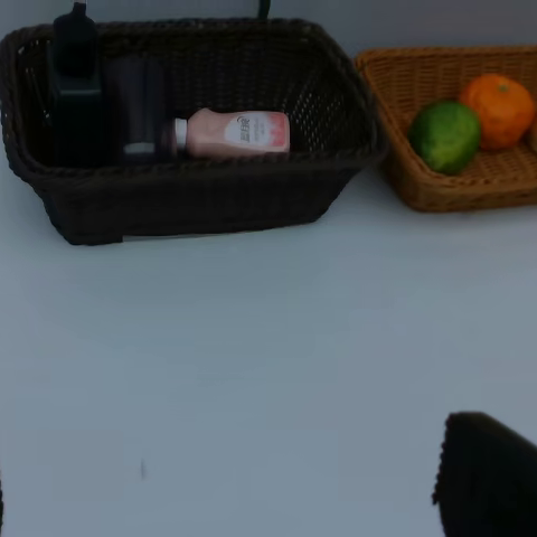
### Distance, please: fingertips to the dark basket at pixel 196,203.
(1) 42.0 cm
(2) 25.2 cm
1

